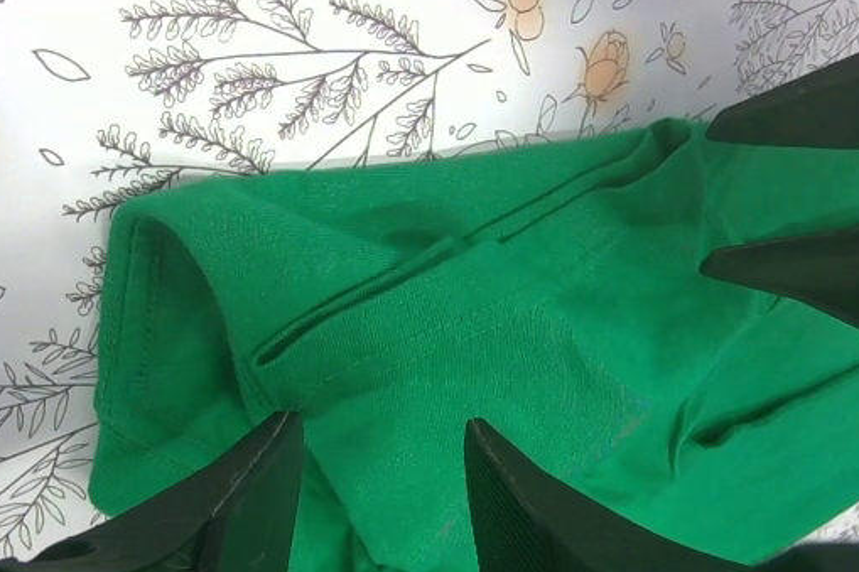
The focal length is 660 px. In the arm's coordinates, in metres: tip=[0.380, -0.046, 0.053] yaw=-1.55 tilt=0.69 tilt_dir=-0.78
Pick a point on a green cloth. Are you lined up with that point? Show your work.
Green cloth: pixel (518, 289)
Going straight down, the gripper lands at: (350, 406)
Error right in the picture: about 0.047 m
Error up in the picture: about 0.022 m
Picture right, in the arm's axes = (cos(yaw), sin(yaw)) = (cos(-1.55), sin(-1.55)) = (0.021, -1.000)
Picture up, in the arm's axes = (-sin(yaw), cos(yaw)) = (1.000, 0.021)
Move = error right * picture right + error up * picture up = 0.047 * (0.021, -1.000) + 0.022 * (1.000, 0.021) = (0.023, -0.047) m
Target = tip + move = (0.380, -0.046) + (0.023, -0.047) = (0.403, -0.093) m
Distance to move = sqrt(0.023^2 + (-0.047)^2) = 0.052 m
Lined up (within 0.02 m)? 0.052 >= 0.02, so no
